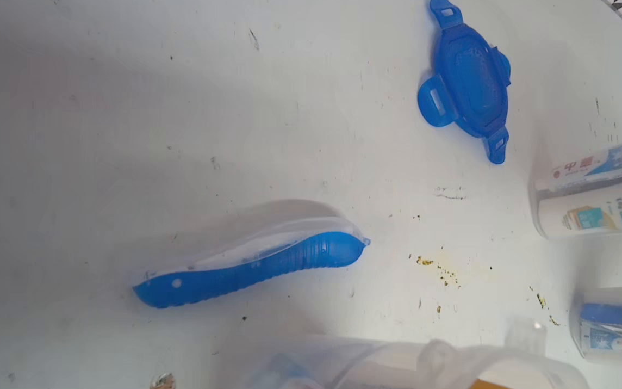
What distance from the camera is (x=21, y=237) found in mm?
167

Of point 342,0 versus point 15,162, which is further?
point 342,0

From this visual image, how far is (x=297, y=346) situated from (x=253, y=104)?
12.3 centimetres

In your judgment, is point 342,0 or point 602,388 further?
point 602,388

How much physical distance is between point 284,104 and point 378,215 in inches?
3.30

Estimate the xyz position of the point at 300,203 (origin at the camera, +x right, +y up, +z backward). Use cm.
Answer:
(-0.3, -0.6, -21.5)

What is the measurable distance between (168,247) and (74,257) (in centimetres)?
3.1

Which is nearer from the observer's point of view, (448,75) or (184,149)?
(184,149)

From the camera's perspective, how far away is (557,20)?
1.314 feet

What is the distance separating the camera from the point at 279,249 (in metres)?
0.19

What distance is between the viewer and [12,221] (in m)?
0.17

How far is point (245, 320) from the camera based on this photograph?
19.1 centimetres

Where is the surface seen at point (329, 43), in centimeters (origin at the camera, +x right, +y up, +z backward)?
(1.5, 8.9, -24.6)

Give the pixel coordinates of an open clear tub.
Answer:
(423, 364)

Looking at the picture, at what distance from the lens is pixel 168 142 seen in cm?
19.5

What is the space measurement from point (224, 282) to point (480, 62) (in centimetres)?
25.9

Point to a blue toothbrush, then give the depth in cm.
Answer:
[248,265], 18.6 cm

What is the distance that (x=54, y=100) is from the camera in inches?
7.14

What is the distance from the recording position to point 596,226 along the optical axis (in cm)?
25.8
